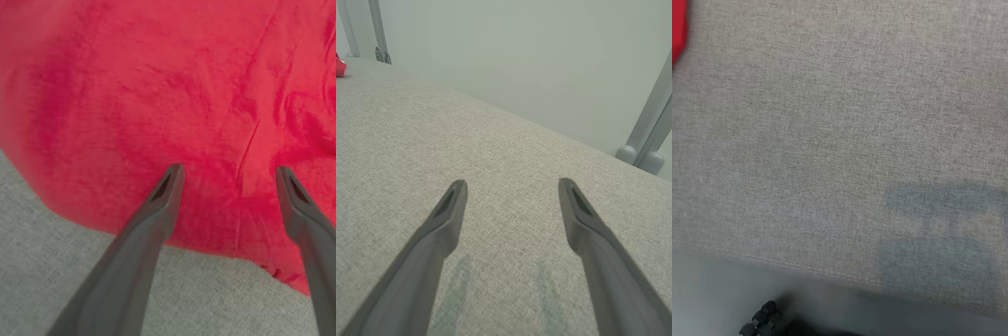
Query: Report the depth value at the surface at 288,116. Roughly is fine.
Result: 0.12 metres.
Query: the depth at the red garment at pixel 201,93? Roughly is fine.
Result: 0.12 metres.
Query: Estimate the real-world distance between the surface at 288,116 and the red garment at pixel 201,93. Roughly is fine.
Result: 0.05 metres.
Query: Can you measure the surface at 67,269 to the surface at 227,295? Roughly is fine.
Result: 0.07 metres.
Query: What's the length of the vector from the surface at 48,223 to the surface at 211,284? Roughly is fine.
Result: 0.08 metres.
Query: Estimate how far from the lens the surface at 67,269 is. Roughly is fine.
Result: 0.11 metres.
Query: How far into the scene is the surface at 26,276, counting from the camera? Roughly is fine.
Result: 0.11 metres.
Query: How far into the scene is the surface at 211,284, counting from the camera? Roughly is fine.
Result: 0.11 metres.
